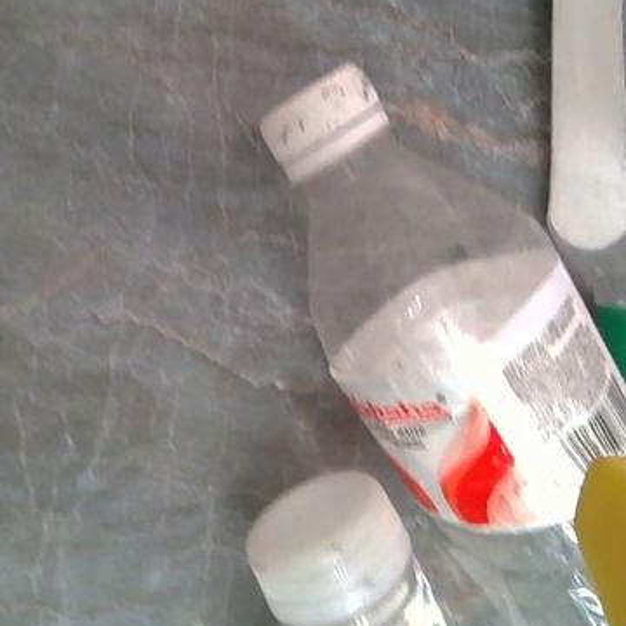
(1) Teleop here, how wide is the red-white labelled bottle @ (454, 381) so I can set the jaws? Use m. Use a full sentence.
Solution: The width of the red-white labelled bottle @ (454, 381) is 0.067 m.
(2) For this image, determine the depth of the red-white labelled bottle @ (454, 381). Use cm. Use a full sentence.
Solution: The red-white labelled bottle @ (454, 381) sits 16.0 cm from the camera.
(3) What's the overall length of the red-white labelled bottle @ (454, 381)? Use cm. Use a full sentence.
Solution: The estimate for the length of the red-white labelled bottle @ (454, 381) is 12.2 cm.
